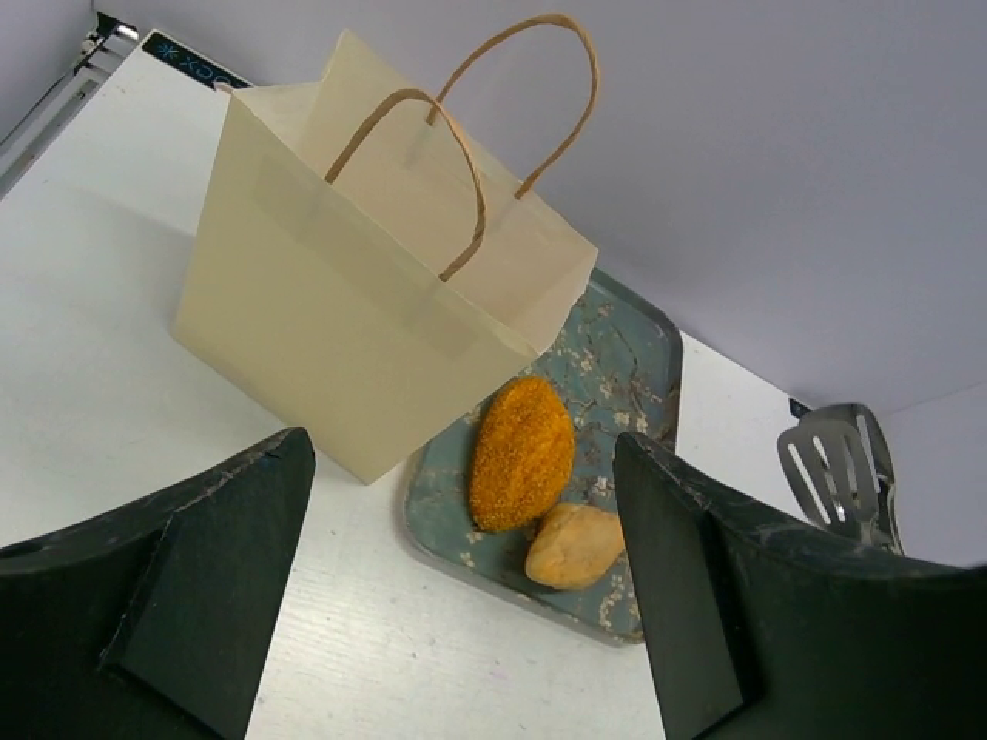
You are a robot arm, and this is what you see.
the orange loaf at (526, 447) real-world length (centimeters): 15.7
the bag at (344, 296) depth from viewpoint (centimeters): 37.1
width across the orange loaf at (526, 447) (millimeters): 94
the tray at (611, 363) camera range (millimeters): 763
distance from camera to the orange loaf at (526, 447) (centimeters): 57.4
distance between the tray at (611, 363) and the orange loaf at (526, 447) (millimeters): 239
